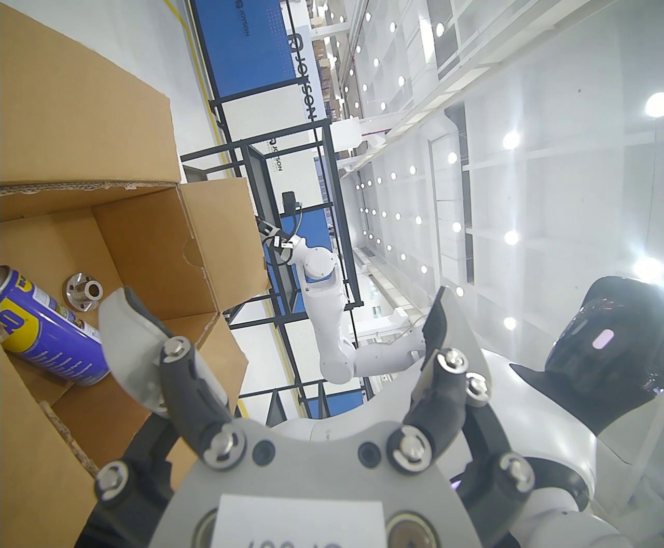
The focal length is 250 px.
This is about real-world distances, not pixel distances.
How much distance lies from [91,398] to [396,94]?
762.1 centimetres

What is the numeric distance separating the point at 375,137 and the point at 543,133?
12.073 ft

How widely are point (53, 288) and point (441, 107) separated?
7094mm

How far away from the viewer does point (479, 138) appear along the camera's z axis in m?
4.840

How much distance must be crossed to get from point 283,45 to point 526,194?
14.994 feet

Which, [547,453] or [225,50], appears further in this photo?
[225,50]

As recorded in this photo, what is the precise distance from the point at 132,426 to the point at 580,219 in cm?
557.2

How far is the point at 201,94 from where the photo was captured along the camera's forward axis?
247.1 centimetres

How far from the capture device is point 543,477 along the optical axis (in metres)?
0.291

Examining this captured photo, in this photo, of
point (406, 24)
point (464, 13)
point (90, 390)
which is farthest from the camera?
point (406, 24)

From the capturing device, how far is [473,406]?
0.078 m

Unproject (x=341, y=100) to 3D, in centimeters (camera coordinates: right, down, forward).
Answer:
(64.6, -473.7, 646.9)

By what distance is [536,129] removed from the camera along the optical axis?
3.881m

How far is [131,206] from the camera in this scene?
1.254 feet

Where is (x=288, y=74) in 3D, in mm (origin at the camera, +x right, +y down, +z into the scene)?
(-317, -2214, 2611)

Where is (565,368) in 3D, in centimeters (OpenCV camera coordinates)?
(43.4, 15.7, 40.6)

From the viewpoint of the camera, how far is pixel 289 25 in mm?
2466

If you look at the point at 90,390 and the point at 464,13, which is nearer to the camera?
the point at 90,390

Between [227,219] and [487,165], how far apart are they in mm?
6021

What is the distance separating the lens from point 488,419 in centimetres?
7.5

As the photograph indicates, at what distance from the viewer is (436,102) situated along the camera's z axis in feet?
16.715

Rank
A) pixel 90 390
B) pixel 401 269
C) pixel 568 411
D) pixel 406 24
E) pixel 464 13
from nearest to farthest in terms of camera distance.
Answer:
pixel 90 390, pixel 568 411, pixel 464 13, pixel 406 24, pixel 401 269
